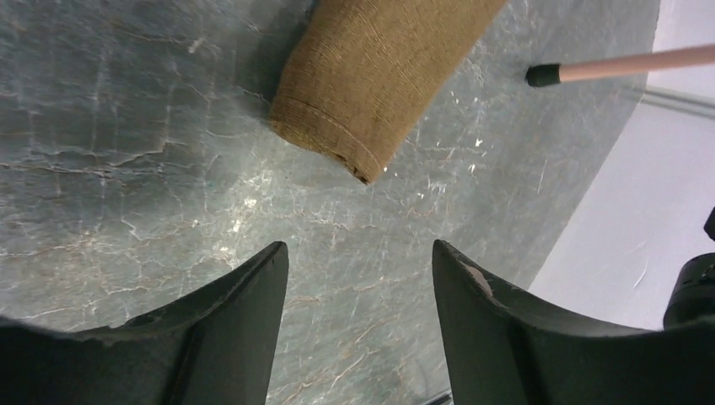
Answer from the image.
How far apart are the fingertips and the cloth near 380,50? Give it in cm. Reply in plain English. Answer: approx 8.5 centimeters
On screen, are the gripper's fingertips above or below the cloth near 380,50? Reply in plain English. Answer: The gripper's fingertips appear below the cloth near 380,50 in the camera image.
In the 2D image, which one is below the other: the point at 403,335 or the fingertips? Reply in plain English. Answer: The point at 403,335 appears below the fingertips in the 2D image.
